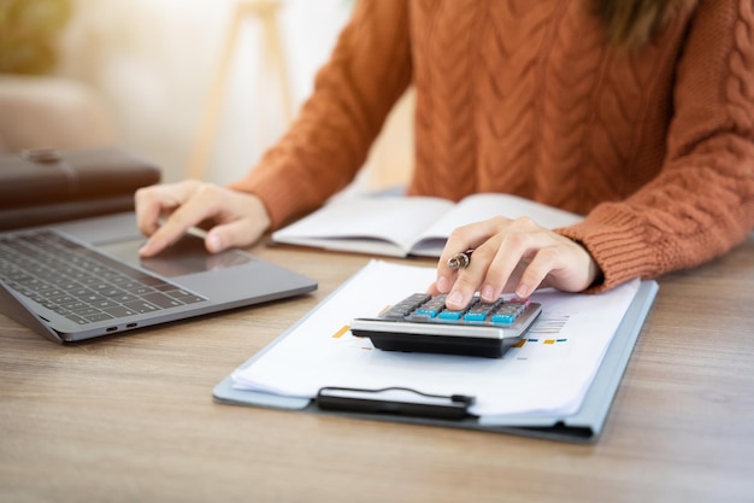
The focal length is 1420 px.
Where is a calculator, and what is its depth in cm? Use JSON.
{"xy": [449, 325], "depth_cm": 84.8}
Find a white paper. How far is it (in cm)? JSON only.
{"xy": [486, 380], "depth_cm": 81.5}
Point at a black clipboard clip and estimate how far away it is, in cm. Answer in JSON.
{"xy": [394, 402], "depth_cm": 79.2}
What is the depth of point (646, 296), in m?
0.987
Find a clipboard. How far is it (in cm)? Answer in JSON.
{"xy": [458, 404], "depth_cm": 78.2}
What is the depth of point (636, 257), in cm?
102.0
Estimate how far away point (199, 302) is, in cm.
97.4
